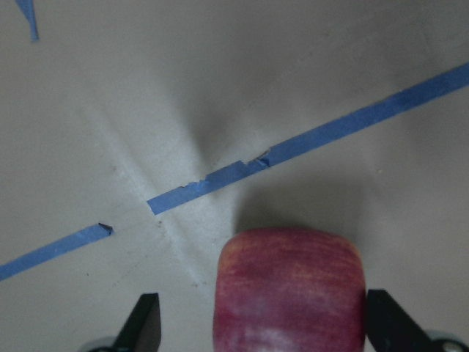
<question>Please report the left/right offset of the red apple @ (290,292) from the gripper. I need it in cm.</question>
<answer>Right: 1.1 cm</answer>
